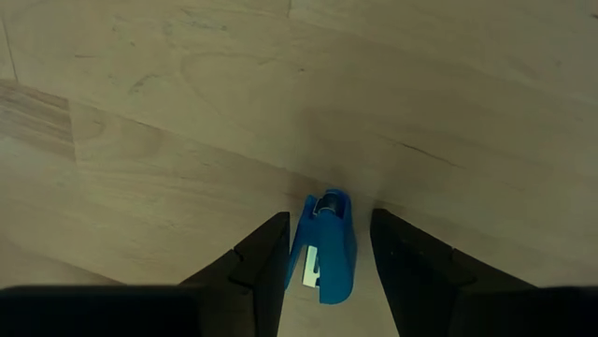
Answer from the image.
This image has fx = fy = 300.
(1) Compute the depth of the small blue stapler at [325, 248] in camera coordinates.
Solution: 95 mm
